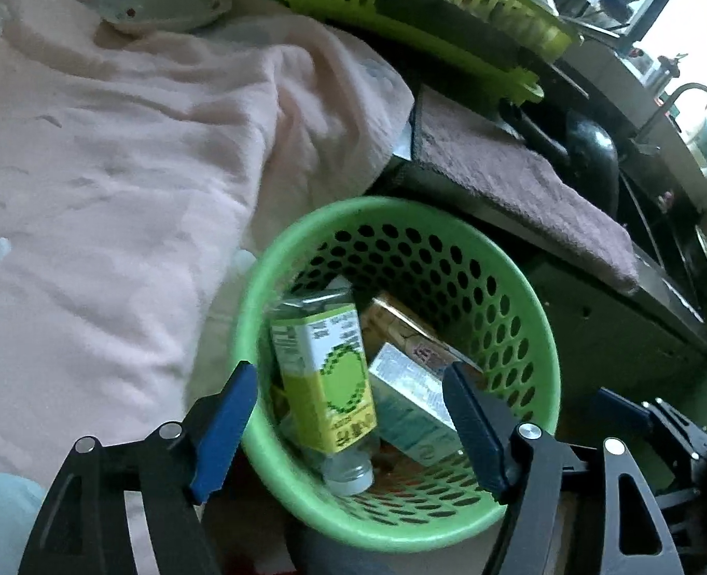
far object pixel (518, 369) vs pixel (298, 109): pixel (518, 369)
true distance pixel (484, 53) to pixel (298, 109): 10.9 inches
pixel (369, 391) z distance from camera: 9.2 inches
